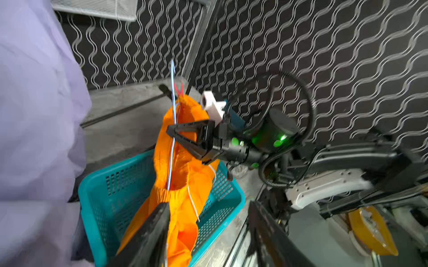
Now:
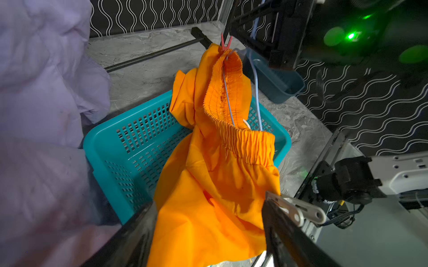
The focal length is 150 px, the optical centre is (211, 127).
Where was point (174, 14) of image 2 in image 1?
[144, 73]
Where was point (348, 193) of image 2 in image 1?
[277, 213]
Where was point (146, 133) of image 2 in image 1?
[121, 182]
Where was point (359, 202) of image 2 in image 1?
[286, 218]
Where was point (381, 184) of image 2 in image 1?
[292, 203]
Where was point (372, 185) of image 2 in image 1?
[288, 205]
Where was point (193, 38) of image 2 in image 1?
[161, 92]
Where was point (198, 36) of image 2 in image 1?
[165, 91]
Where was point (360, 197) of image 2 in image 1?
[284, 215]
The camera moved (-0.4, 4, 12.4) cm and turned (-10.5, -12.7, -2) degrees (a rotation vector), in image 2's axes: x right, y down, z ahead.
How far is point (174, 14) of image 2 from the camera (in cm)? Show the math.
Match in image 1: (144, 73)
Lens distortion: small, but non-square pixels can throw off triangulation
Depth by eye: about 61.7 cm
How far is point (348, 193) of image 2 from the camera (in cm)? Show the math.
Match in image 1: (277, 213)
Lens distortion: small, but non-square pixels can throw off triangulation
Depth by eye: about 34.6 cm
